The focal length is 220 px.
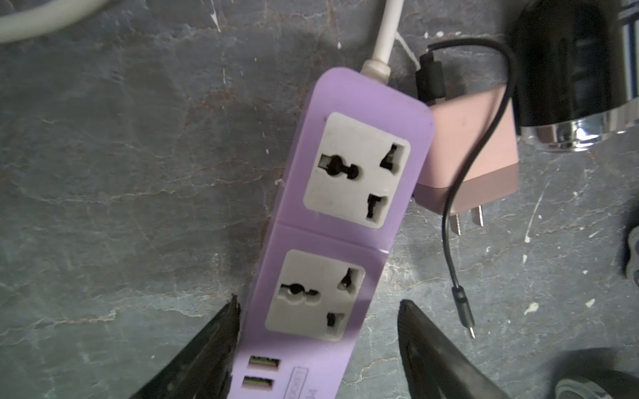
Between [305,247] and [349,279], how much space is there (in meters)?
0.025

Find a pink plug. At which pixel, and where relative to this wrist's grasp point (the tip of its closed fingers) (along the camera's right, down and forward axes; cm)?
[453,143], offset (5.6, -6.9, -0.3)

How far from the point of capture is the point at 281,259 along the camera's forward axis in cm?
8.4

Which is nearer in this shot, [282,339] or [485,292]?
[282,339]

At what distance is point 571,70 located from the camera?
9.5cm

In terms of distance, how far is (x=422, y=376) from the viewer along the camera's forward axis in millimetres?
76

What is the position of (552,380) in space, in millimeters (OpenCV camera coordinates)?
(179, 136, 170)

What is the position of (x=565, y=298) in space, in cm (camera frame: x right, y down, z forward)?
(17.4, 7.1, 15.6)

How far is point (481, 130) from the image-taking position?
3.66 inches

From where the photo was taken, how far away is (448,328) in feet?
0.472

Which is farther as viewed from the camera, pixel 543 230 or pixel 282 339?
pixel 543 230

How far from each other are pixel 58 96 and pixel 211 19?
68 mm

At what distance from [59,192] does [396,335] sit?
18.5cm

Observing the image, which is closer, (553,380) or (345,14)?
(345,14)

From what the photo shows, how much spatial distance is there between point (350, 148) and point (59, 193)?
4.90 inches

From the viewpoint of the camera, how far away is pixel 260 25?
95 millimetres

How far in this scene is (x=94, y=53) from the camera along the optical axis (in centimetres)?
8.8

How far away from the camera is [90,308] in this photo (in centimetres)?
10.7
